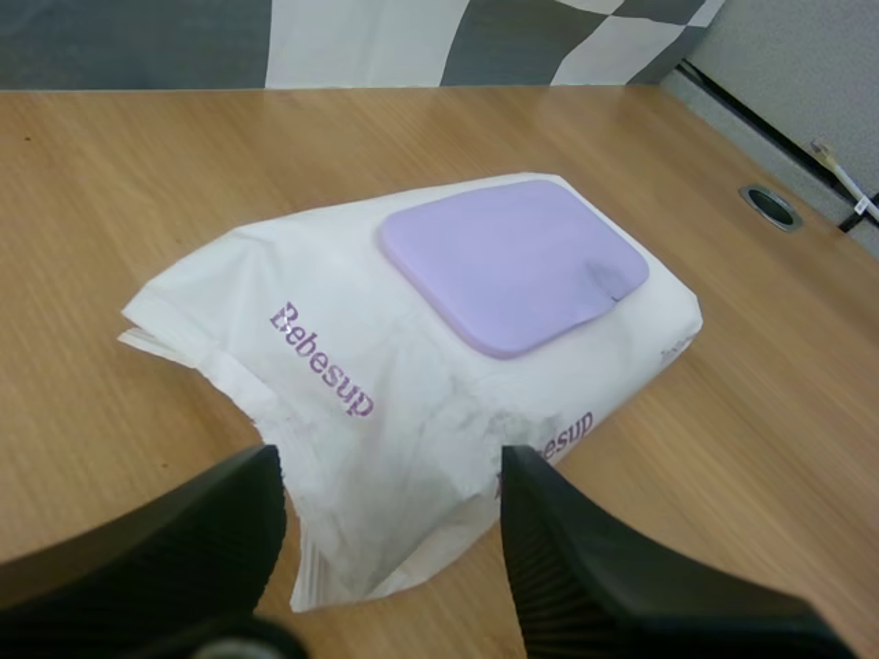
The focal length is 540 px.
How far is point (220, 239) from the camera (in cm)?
17.2
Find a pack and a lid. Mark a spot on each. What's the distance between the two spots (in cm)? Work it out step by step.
Pack: pixel (345, 383), depth ≈ 14.8 cm
Lid: pixel (517, 260), depth ≈ 18.1 cm
Difference across the image ≈ 6.4 cm
Depth difference = 18.1 − 14.8 = 3.3 cm
Straight-line distance = √(difference across the image² + depth difference²) = √(6.4² + 3.3²) = 7.2 cm
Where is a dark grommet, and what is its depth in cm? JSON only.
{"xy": [771, 206], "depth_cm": 53.0}
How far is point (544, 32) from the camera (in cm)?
45.2
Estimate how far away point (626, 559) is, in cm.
6.6
